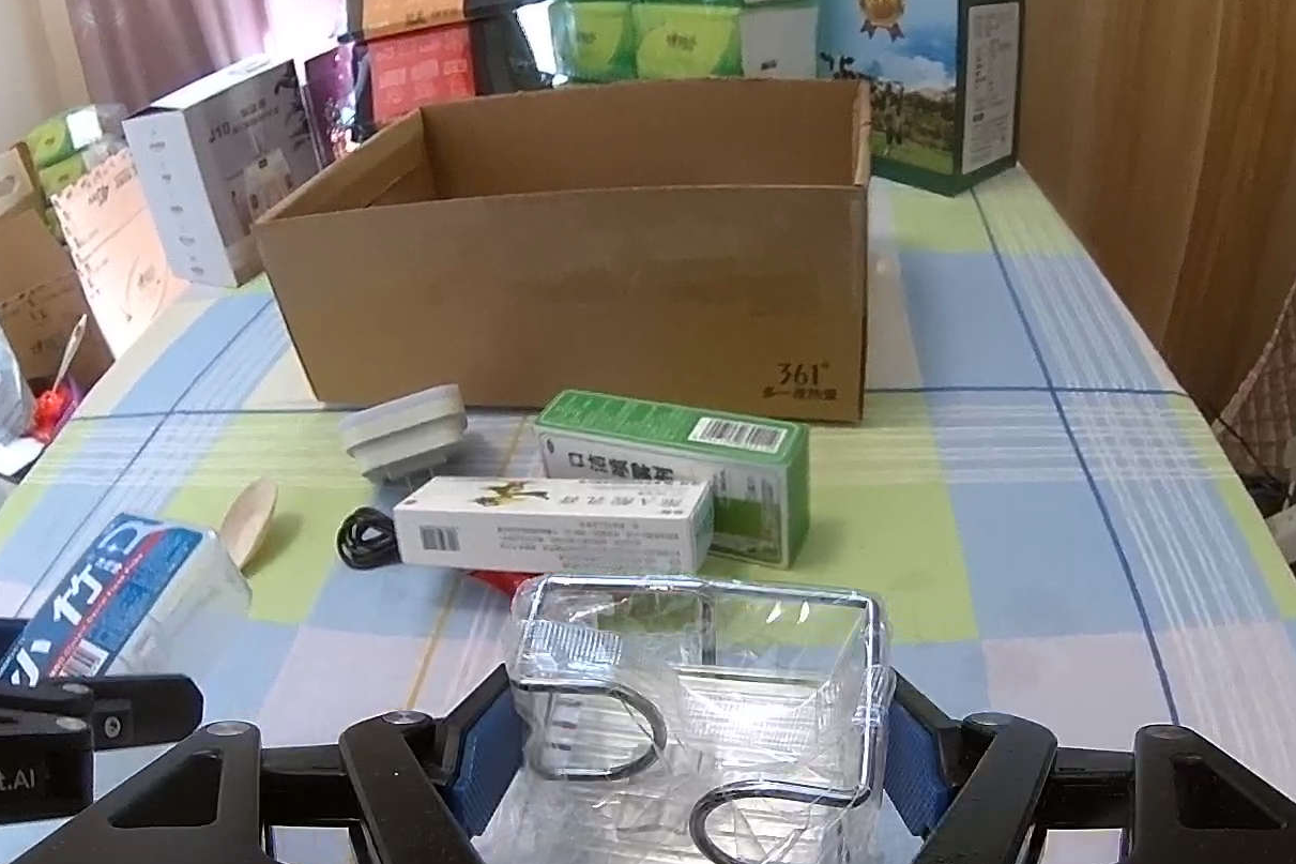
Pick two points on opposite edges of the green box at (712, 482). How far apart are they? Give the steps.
Real size ≈ 11.7 cm
Edges: (541, 457), (808, 497)
Size in the image = √((808 - 541)² + (497 - 457)²) = 270 px
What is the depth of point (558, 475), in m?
0.35
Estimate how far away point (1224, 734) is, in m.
0.25
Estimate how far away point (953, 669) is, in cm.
29.0
